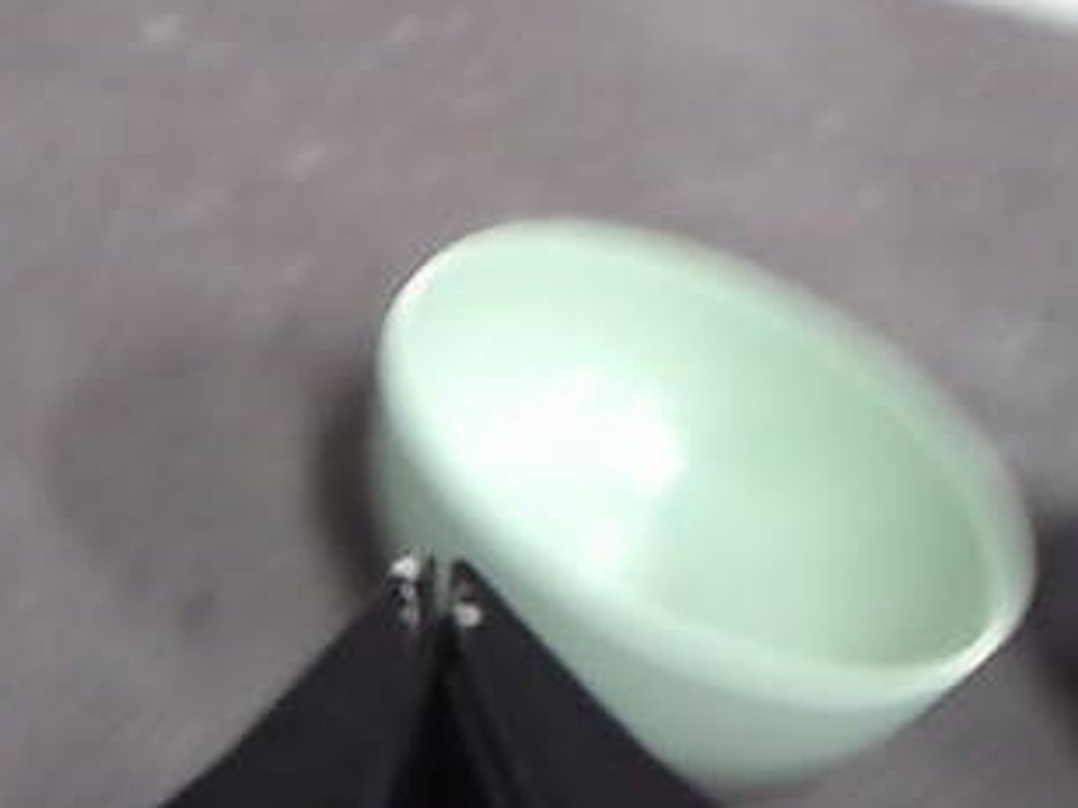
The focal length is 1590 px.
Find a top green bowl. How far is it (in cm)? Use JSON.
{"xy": [754, 529], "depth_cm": 37.5}
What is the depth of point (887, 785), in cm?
34.4
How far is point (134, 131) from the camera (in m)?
0.467
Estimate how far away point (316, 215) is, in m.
0.463
